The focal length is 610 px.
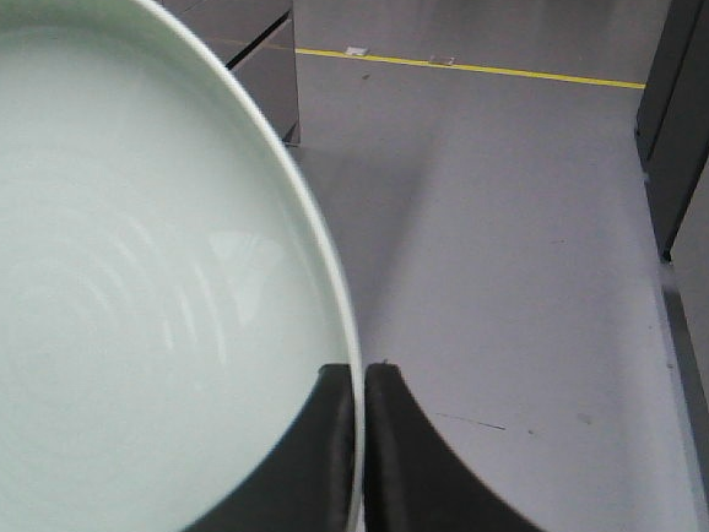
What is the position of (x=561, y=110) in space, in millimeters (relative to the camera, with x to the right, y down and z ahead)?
(885, -667, 2595)

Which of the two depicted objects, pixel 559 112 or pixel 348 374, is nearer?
pixel 348 374

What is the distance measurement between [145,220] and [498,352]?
1.437 metres

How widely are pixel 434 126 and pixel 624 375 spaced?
4.480 feet

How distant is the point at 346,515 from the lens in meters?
0.088

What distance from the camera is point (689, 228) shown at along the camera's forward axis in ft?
5.032

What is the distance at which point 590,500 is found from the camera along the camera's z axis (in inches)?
47.10

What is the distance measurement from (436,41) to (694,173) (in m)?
2.000

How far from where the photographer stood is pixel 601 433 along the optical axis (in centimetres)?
132.3

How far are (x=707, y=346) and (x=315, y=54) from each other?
2417 mm

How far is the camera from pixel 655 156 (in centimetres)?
203.2

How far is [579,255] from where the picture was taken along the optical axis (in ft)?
5.943

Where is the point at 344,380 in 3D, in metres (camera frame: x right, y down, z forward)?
(-0.002, 0.020, 0.107)

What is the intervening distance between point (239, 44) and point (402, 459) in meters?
1.751

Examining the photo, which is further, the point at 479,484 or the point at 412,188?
the point at 412,188

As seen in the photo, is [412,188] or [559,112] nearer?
[412,188]

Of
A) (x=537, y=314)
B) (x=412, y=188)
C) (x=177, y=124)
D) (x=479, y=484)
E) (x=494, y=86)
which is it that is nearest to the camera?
(x=479, y=484)

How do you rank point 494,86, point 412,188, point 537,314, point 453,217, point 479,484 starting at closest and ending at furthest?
point 479,484, point 537,314, point 453,217, point 412,188, point 494,86

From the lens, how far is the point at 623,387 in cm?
142.0

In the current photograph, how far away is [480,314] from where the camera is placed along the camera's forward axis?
161.1 cm

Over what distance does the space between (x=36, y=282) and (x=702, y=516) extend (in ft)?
4.422

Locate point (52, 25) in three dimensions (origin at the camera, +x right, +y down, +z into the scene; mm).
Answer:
(-69, -55, 140)

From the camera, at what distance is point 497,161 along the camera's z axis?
225.8cm
